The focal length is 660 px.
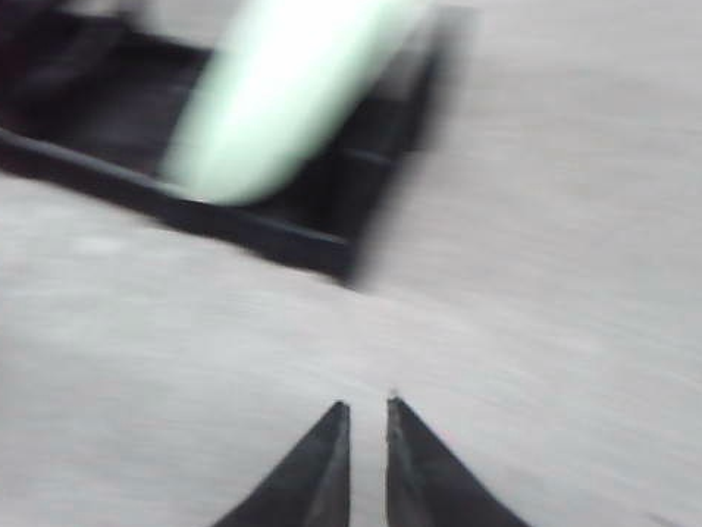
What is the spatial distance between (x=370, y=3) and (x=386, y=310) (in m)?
0.137

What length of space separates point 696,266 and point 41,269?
0.997 feet

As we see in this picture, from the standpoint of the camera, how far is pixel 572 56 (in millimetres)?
436

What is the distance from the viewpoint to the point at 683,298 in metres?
0.308

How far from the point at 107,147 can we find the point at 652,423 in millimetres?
283

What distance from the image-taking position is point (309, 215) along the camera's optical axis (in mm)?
289

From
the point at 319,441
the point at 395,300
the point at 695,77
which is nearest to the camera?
the point at 319,441

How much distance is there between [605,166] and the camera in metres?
0.366

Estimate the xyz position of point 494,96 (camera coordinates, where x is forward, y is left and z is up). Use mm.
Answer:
(401, -87, 102)

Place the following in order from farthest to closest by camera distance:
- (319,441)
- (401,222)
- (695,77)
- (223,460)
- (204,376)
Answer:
(695,77)
(401,222)
(204,376)
(223,460)
(319,441)

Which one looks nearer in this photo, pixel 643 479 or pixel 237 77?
pixel 237 77

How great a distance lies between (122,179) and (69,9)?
0.097 meters

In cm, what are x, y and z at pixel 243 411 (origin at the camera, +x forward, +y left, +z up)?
(25.5, 4.1, -5.7)

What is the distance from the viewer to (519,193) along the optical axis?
0.347 m

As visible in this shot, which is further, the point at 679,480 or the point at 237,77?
the point at 679,480

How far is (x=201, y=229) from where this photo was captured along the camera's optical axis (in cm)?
30.7

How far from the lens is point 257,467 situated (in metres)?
0.242

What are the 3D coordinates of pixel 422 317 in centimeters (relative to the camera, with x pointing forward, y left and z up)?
(29.0, -3.1, -2.4)

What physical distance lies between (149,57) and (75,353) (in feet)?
0.626

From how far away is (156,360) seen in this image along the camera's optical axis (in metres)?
0.267

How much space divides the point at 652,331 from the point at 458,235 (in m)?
0.097

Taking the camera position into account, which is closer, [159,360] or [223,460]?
[223,460]

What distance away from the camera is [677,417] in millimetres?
267
